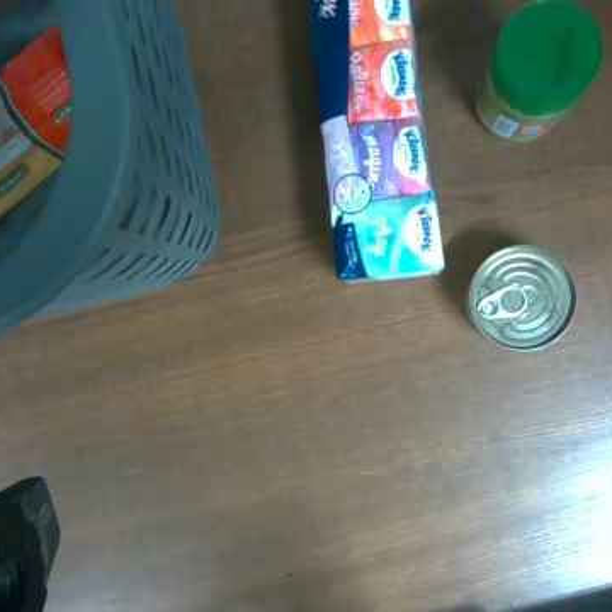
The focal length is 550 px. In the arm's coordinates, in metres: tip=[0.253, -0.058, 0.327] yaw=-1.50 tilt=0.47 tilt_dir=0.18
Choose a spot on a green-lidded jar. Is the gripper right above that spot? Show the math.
Green-lidded jar: at (548, 56)
Spot straight below the gripper: (368, 365)
Offset right in the picture ≈ 0.113 m
Offset up in the picture ≈ 0.200 m
Picture right, in the arm's axes = (cos(yaw), sin(yaw)) = (cos(-1.50), sin(-1.50)) = (0.071, -0.997)
Picture up, in the arm's axes = (-sin(yaw), cos(yaw)) = (0.997, 0.071)
Move = offset right × picture right + offset up × picture up = 0.113 × (0.071, -0.997) + 0.200 × (0.997, 0.071) = (0.207, -0.098) m
New position = tip + move = (0.253, -0.058) + (0.207, -0.098) = (0.460, -0.156) m
Distance to move = √(0.207² + (-0.098)²) = 0.229 m
Lined up (within 0.02 m)? 0.229 ≥ 0.02, so no
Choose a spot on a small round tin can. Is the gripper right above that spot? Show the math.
Small round tin can: at (522, 291)
Spot straight below the gripper: (368, 365)
Offset right in the picture ≈ 0.110 m
Offset up in the picture ≈ 0.056 m
Picture right, in the arm's axes = (cos(yaw), sin(yaw)) = (cos(-1.50), sin(-1.50)) = (0.071, -0.997)
Picture up, in the arm's axes = (-sin(yaw), cos(yaw)) = (0.997, 0.071)
Move = offset right × picture right + offset up × picture up = 0.110 × (0.071, -0.997) + 0.056 × (0.997, 0.071) = (0.064, -0.106) m
New position = tip + move = (0.253, -0.058) + (0.064, -0.106) = (0.317, -0.164) m
Distance to move = √(0.064² + (-0.106)²) = 0.124 m
Lined up (within 0.02 m)? 0.124 ≥ 0.02, so no
